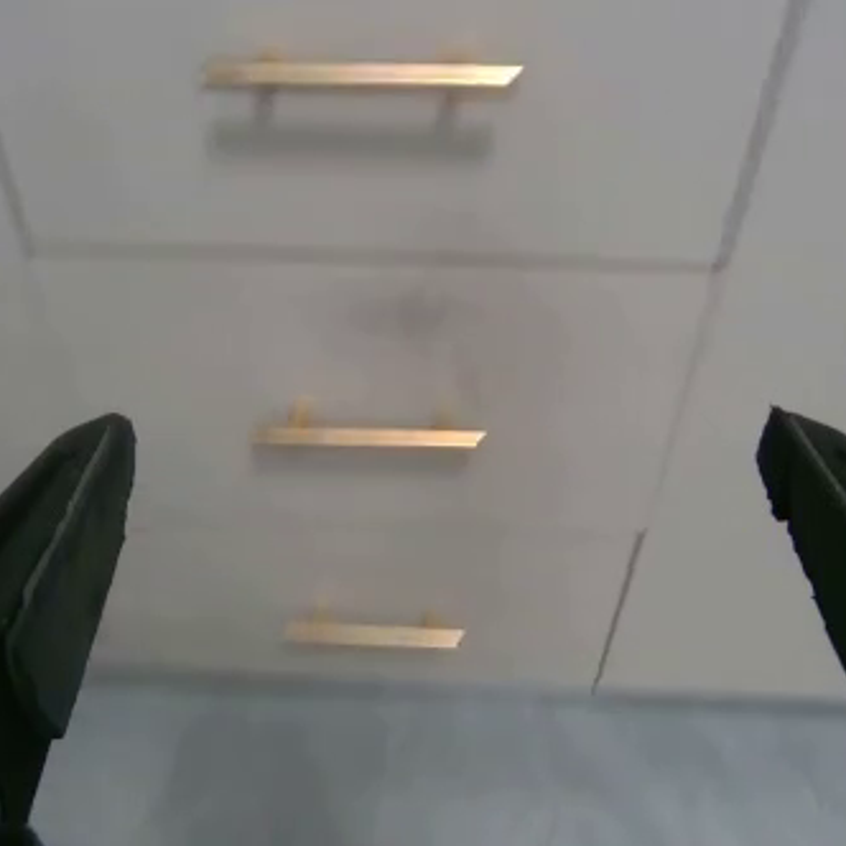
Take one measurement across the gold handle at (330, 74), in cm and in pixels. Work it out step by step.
Actual span ≈ 15.8 cm
Endpoints: (205, 73), (515, 77)
Span in pixels = √((515 - 205)² + (77 - 73)²) = 310 px
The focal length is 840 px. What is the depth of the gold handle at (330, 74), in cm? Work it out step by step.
Distance from the camera = focal length × actual span / span in pixels = 840 × 15.8 / 310 = 42.8 cm
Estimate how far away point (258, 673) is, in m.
0.87
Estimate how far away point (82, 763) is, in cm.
82.9
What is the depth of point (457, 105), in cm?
43.6
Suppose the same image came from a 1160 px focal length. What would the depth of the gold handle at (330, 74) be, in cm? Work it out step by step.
Distance from the camera = focal length × actual span / span in pixels = 1160 × 15.8 / 310 = 59.1 cm
